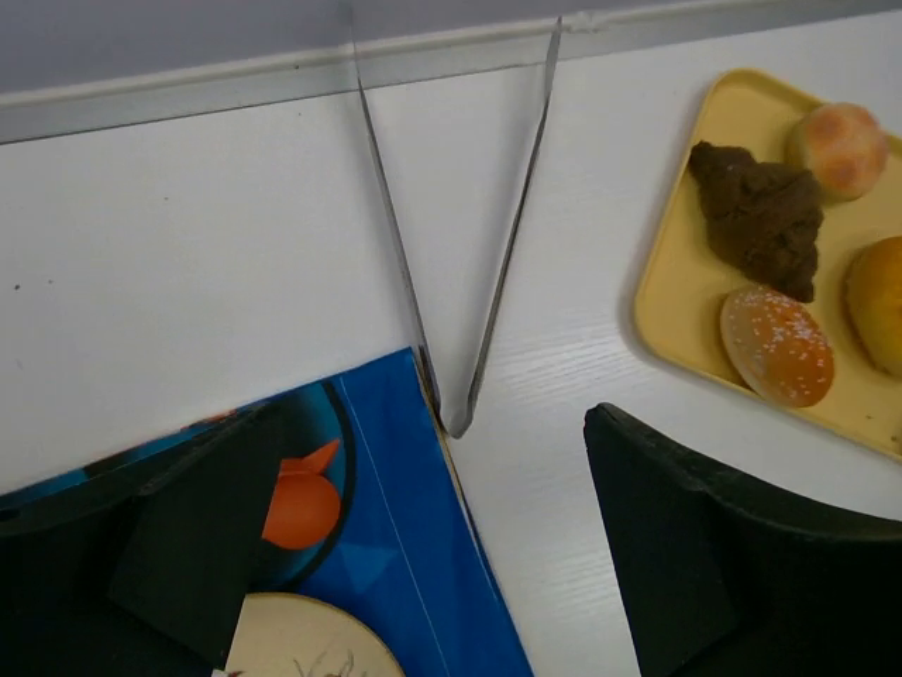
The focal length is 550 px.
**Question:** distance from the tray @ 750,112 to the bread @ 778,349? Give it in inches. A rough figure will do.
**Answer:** ~7 inches.

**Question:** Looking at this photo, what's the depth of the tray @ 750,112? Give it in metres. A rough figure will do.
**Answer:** ~0.39 metres.

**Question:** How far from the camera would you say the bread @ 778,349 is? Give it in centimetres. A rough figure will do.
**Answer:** ~33 centimetres.

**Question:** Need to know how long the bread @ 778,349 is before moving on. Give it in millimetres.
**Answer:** ~82 millimetres.

